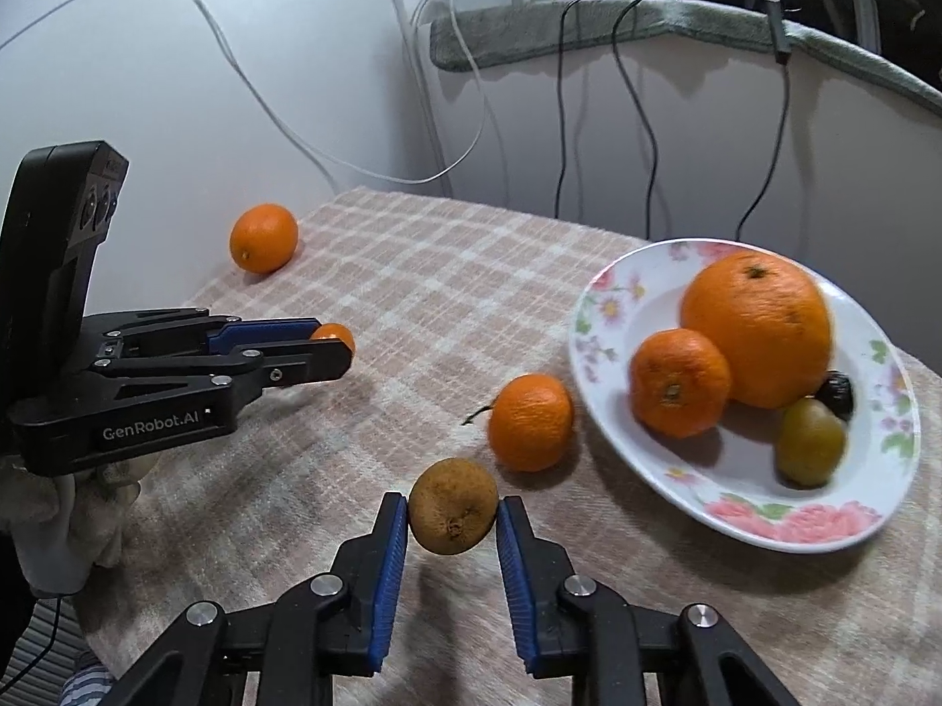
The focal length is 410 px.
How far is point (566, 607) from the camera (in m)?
0.072
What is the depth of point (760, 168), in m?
0.263
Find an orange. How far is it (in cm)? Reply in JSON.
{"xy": [263, 237], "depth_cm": 31.7}
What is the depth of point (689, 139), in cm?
29.9
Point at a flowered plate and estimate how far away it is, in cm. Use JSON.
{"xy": [737, 474], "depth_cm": 13.2}
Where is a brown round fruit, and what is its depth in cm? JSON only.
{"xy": [453, 498], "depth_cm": 11.0}
